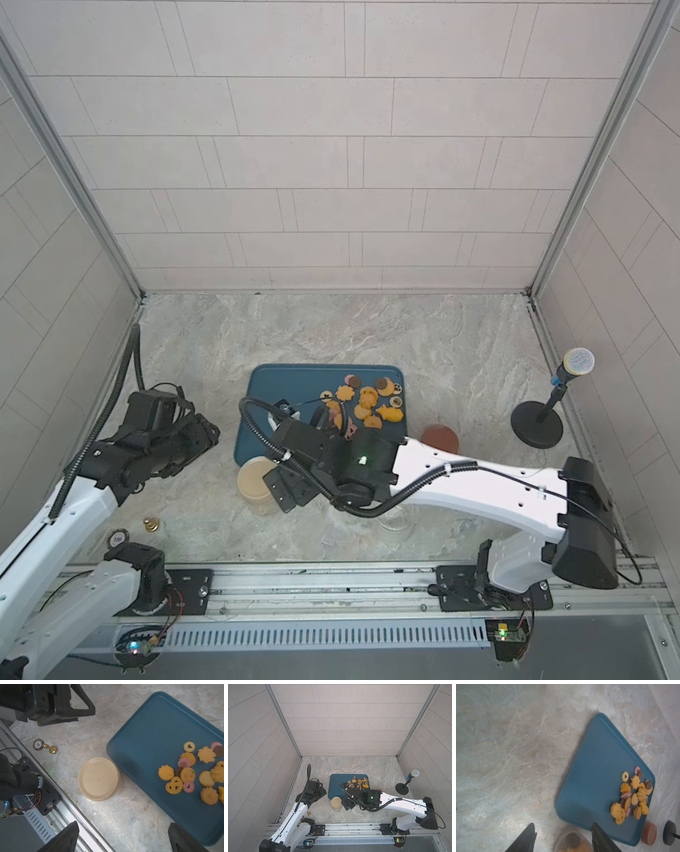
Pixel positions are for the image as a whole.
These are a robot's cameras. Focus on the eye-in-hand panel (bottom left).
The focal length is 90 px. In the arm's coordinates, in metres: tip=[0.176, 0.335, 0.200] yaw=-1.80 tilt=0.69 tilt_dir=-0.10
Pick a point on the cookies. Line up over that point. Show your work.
Cookies: at (221, 772)
Spot straight below the gripper: (129, 806)
Error right in the picture ≈ 0.239 m
Error up in the picture ≈ 0.086 m
Picture right, in the arm's axes = (cos(yaw), sin(yaw)) = (cos(-1.80), sin(-1.80)) = (-0.227, -0.974)
Picture up, in the arm's axes = (-sin(yaw), cos(yaw)) = (0.974, -0.227)
Move = error right × picture right + error up × picture up = 0.239 × (-0.227, -0.974) + 0.086 × (0.974, -0.227) = (0.030, -0.252) m
New position = tip + move = (0.176, 0.335) + (0.030, -0.252) = (0.206, 0.083) m
Length of the move = √(0.030² + (-0.252)²) = 0.254 m
Lined up to begin with (within 0.02 m)? 0.254 ≥ 0.02, so no
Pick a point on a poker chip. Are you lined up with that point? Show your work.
Poker chip: at (38, 745)
Spot straight below the gripper: (129, 806)
Error right in the picture ≈ -0.323 m
Error up in the picture ≈ 0.188 m
Picture right, in the arm's axes = (cos(yaw), sin(yaw)) = (cos(-1.80), sin(-1.80)) = (-0.227, -0.974)
Picture up, in the arm's axes = (-sin(yaw), cos(yaw)) = (0.974, -0.227)
Move = error right × picture right + error up × picture up = -0.323 × (-0.227, -0.974) + 0.188 × (0.974, -0.227) = (0.256, 0.272) m
New position = tip + move = (0.176, 0.335) + (0.256, 0.272) = (0.432, 0.607) m
Length of the move = √(0.256² + 0.272²) = 0.374 m
Lined up (within 0.02 m)? 0.374 ≥ 0.02, so no
